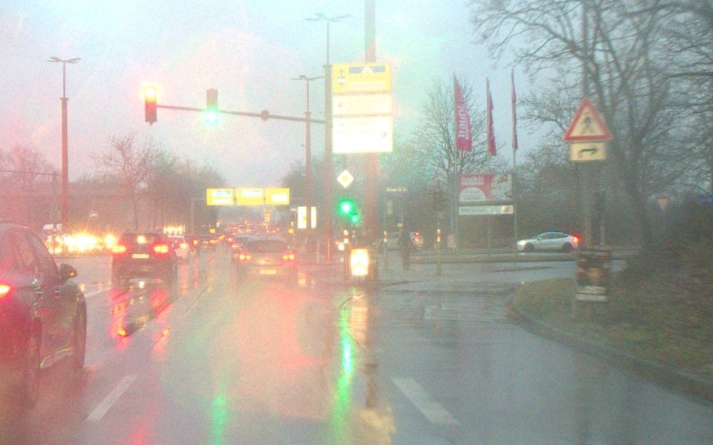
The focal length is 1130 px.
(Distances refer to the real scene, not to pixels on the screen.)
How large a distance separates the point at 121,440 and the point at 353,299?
91.4 feet

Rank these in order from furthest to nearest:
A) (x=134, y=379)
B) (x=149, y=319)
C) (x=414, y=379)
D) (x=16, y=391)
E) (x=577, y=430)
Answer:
(x=414, y=379) > (x=149, y=319) > (x=577, y=430) > (x=134, y=379) > (x=16, y=391)

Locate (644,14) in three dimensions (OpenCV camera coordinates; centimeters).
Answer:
(492, -338, 1965)

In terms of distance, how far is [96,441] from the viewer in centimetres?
838

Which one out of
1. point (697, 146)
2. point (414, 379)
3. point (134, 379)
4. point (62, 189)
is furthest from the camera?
point (62, 189)

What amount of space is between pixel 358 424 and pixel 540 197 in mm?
19480

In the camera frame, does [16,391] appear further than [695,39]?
No

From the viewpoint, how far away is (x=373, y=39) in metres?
37.9

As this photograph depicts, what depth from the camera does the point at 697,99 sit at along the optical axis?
19679mm

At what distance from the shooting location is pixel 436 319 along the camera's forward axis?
3801 centimetres

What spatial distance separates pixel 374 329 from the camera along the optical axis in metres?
36.2

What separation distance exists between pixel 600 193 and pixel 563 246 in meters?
1.08

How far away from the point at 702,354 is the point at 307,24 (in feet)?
85.5

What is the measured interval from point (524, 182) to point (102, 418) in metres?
12.2

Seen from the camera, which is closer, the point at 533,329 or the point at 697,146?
the point at 533,329

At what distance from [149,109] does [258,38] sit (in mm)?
4329

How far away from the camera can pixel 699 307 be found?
19449mm

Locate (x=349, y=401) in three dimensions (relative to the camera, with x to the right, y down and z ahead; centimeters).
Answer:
(-24, 577, 3809)

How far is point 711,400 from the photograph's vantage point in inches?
451

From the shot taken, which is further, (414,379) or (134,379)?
(414,379)

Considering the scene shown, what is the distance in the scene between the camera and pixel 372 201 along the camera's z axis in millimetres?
38241

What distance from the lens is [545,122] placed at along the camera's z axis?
1997 cm

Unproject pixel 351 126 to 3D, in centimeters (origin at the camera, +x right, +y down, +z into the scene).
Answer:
(-16, -309, 3814)
